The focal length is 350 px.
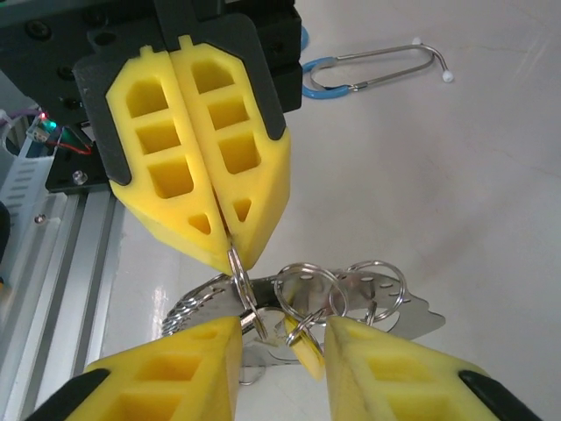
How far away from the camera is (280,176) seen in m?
0.10

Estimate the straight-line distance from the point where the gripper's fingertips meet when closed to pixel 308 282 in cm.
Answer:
3.2

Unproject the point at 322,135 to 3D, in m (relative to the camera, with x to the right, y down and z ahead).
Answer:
(0.045, -0.078, 0.360)

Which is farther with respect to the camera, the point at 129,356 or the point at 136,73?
the point at 136,73

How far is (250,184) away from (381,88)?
35.7 centimetres

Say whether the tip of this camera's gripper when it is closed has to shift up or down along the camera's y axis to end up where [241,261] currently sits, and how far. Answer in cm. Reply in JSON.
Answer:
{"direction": "up", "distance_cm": 2.0}

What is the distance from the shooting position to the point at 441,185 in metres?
0.32

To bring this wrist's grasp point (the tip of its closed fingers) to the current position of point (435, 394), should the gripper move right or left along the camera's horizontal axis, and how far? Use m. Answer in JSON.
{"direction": "right", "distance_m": 0.025}

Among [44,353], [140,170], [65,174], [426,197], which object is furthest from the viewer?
[65,174]

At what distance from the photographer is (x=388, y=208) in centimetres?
30.6

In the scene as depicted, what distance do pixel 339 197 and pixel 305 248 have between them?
6.1 centimetres

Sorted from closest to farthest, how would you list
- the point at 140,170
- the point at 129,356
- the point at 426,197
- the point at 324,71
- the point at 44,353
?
the point at 129,356
the point at 140,170
the point at 44,353
the point at 426,197
the point at 324,71

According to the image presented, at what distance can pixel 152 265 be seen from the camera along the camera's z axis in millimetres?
284

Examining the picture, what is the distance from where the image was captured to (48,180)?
1.085 ft

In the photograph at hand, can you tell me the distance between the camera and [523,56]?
0.42 meters

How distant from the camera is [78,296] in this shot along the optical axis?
273mm

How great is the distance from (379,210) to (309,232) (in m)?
0.07

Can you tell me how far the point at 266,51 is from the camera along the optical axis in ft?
0.44

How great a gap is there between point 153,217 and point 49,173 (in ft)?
1.03

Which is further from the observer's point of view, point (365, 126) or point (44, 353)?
point (365, 126)

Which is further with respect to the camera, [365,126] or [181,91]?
[365,126]

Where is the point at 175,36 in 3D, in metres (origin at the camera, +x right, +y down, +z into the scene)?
(-0.030, -0.050, 0.099)

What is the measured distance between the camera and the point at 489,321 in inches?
9.75

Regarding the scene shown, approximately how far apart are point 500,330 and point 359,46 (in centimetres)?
36.6

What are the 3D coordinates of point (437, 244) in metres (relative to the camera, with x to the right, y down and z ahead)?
(0.132, 0.028, 0.284)

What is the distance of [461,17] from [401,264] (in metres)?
0.41

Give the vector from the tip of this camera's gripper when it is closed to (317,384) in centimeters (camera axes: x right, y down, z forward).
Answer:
(2.5, 8.3, 13.6)
